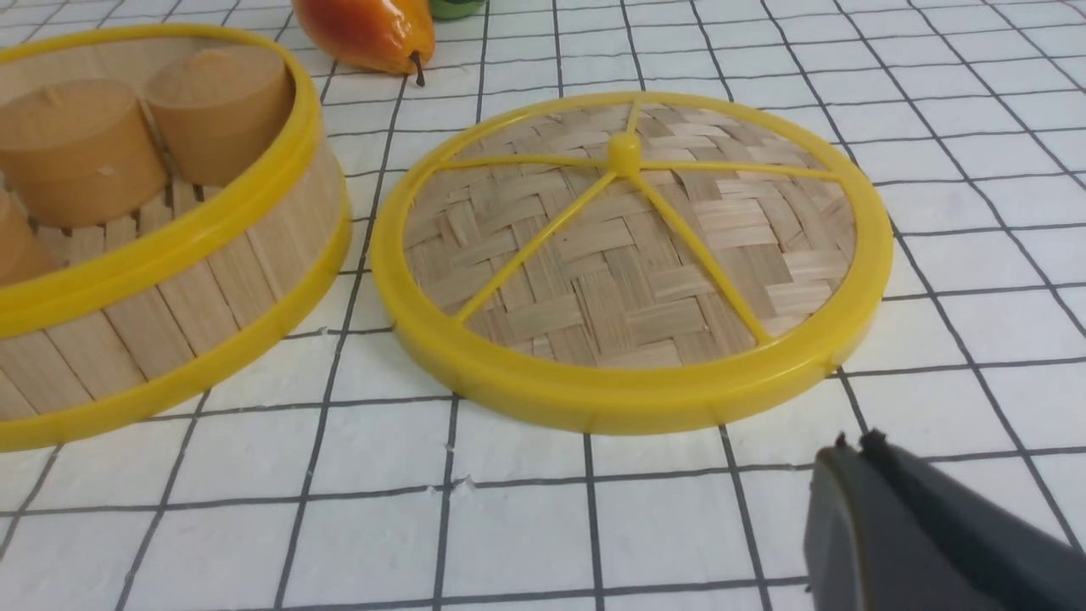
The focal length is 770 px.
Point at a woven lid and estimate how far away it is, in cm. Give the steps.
Position in the image: (631, 255)
Endpoints: (371, 263), (891, 263)
Apparent span = 891 - 371 = 520 px
Real span ~ 20.7 cm
Distance from the camera = focal length * real span / apparent span = 770 * 20.7 / 520 = 30.7 cm
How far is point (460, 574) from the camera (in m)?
0.232
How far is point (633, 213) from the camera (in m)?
0.305
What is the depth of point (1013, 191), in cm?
35.2
